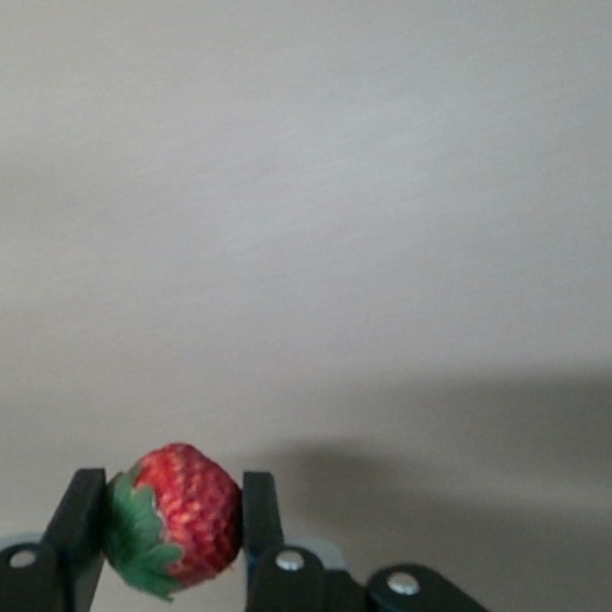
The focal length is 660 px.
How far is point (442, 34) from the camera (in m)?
0.210
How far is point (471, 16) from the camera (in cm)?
20.7
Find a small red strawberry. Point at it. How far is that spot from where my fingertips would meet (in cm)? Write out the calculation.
Where the fingertips would meet: at (177, 510), depth ≈ 16.4 cm
Small red strawberry: at (172, 535), depth ≈ 13.9 cm
Ahead = object depth − fingertip depth = 13.9 − 16.4 = -2.5 cm
Right of the fingertips ≈ 0.1 cm
Down from the fingertips ≈ -0.4 cm
Total distance = √(ahead² + right² + down²) = √((-2.5)² + 0.1² + (-0.4)²) = 2.5 cm
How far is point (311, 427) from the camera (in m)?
0.225
